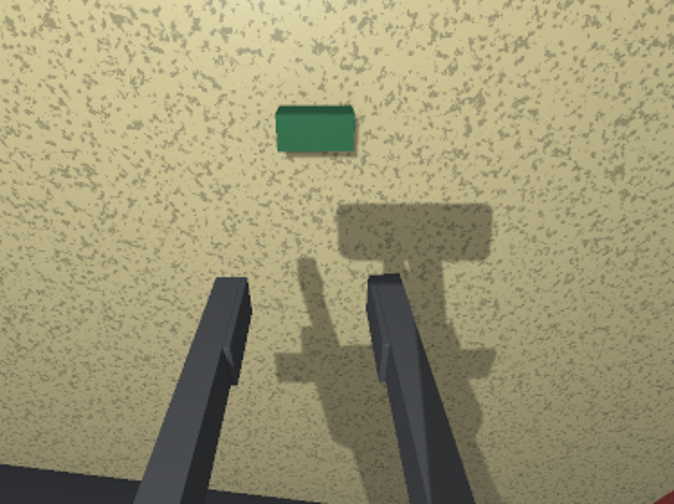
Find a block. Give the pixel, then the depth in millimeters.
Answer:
(314,128), 203 millimeters

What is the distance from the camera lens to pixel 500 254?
29.5 centimetres

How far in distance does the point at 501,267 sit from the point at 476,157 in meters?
0.104

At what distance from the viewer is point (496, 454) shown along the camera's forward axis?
46.9cm

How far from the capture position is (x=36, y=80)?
0.201 metres

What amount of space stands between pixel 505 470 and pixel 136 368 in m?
0.466

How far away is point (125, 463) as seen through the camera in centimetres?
44.8

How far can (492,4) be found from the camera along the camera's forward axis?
0.636 feet

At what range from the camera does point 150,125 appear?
0.723 ft

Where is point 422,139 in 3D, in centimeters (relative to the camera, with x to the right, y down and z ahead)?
(5.7, -7.7, 23.6)

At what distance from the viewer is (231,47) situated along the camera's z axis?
0.198 meters

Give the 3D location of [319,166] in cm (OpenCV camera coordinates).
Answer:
(-1.2, -6.1, 24.3)

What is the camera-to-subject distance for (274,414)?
0.404m

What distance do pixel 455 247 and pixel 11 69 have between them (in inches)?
12.69
